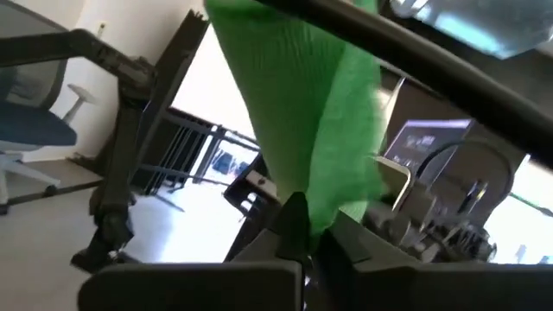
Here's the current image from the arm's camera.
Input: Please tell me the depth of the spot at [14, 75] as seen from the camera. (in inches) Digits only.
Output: 67.4
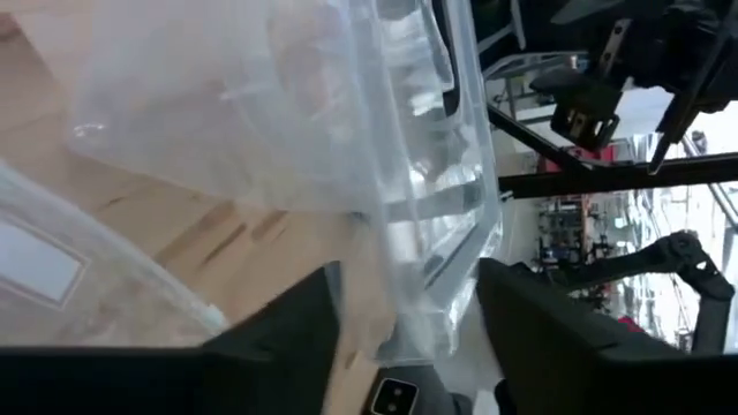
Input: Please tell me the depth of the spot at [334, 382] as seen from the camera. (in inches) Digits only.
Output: 14.6
